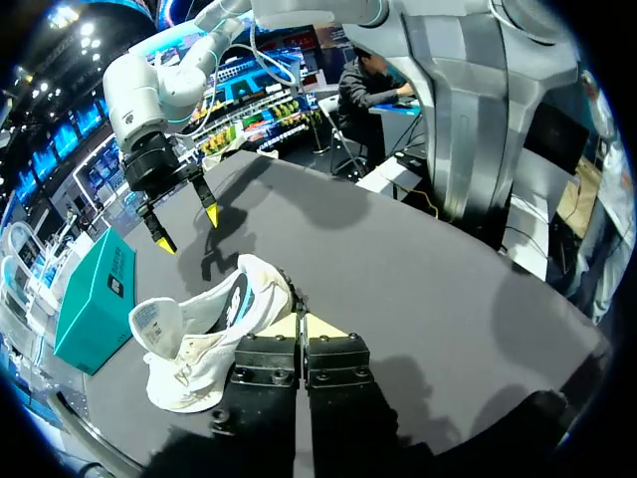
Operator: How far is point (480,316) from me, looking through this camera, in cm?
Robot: Roughly 19.9 centimetres from the viewpoint.
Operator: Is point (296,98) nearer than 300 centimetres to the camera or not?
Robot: Yes
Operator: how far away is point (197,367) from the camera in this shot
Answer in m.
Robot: 0.170 metres from the camera.
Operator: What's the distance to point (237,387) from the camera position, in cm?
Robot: The camera is 5.9 centimetres from point (237,387).
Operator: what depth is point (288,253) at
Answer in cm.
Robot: I'd say 37.3 centimetres.
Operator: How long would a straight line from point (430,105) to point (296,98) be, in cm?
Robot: That's roughly 225.4 centimetres.
